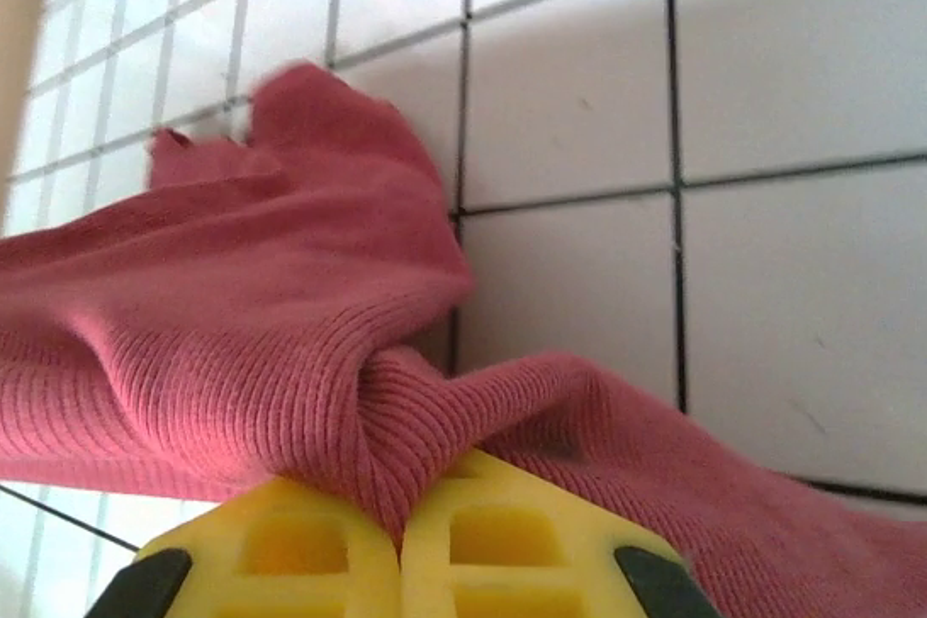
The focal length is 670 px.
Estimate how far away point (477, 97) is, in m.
0.320
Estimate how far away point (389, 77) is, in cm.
36.4
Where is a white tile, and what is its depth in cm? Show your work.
Position in the image: (803, 269)
Edge pixels: (805, 180), (805, 474)
Size in the image = 474 − 180 = 294 px
Real size ≈ 9.4 cm
Depth = focal length × real size ÷ size in the image = 670 × 9.4 ÷ 294 = 21.4 cm
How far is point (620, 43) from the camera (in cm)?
27.6
